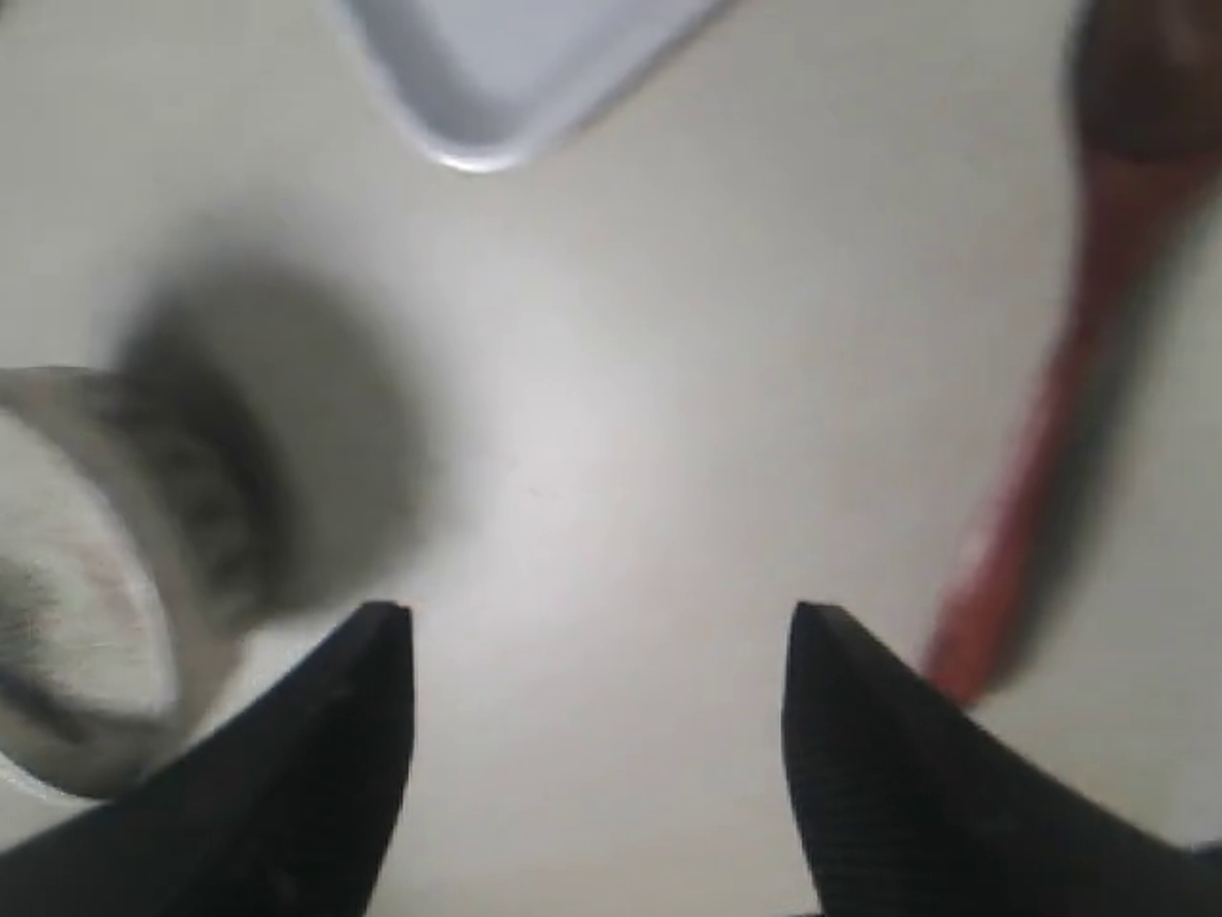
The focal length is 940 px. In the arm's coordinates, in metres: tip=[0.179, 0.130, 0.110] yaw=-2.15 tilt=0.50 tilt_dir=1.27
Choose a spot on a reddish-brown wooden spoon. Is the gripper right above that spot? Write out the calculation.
Reddish-brown wooden spoon: pixel (1148, 65)
Where the gripper would land: (847, 349)
Gap right in the picture ≈ 0.044 m
Gap up in the picture ≈ 0.065 m
Picture right, in the arm's axes = (cos(yaw), sin(yaw)) = (cos(-2.15), sin(-2.15)) = (-0.547, -0.837)
Picture up, in the arm's axes = (-sin(yaw), cos(yaw)) = (0.837, -0.547)
Move = gap right × picture right + gap up × picture up = 0.044 × (-0.547, -0.837) + 0.065 × (0.837, -0.547) = (0.030, -0.072) m
New position = tip + move = (0.179, 0.130) + (0.030, -0.072) = (0.209, 0.058) m
Length of the move = √(0.030² + (-0.072)²) = 0.078 m
Lined up (within 0.02 m)? 0.078 ≥ 0.02, so no
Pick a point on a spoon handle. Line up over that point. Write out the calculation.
Spoon handle: pixel (1135, 201)
Where the gripper would land: (847, 349)
Gap right in the picture ≈ 0.047 m
Gap up in the picture ≈ 0.043 m
Picture right, in the arm's axes = (cos(yaw), sin(yaw)) = (cos(-2.15), sin(-2.15)) = (-0.547, -0.837)
Picture up, in the arm's axes = (-sin(yaw), cos(yaw)) = (0.837, -0.547)
Move = gap right × picture right + gap up × picture up = 0.047 × (-0.547, -0.837) + 0.043 × (0.837, -0.547) = (0.010, -0.063) m
New position = tip + move = (0.179, 0.130) + (0.010, -0.063) = (0.189, 0.067) m
Length of the move = √(0.010² + (-0.063)²) = 0.064 m
Already lined up (within 0.02 m)? 0.064 ≥ 0.02, so no
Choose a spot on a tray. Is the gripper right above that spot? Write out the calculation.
Tray: pixel (493, 77)
Where the gripper would land: (847, 349)
Gap right in the picture ≈ -0.097 m
Gap up in the picture ≈ 0.049 m
Picture right, in the arm's axes = (cos(yaw), sin(yaw)) = (cos(-2.15), sin(-2.15)) = (-0.547, -0.837)
Picture up, in the arm's axes = (-sin(yaw), cos(yaw)) = (0.837, -0.547)
Move = gap right × picture right + gap up × picture up = -0.097 × (-0.547, -0.837) + 0.049 × (0.837, -0.547) = (0.094, 0.054) m
New position = tip + move = (0.179, 0.130) + (0.094, 0.054) = (0.273, 0.184) m
Length of the move = √(0.094² + 0.054²) = 0.108 m
Lined up (within 0.02 m)? 0.108 ≥ 0.02, so no
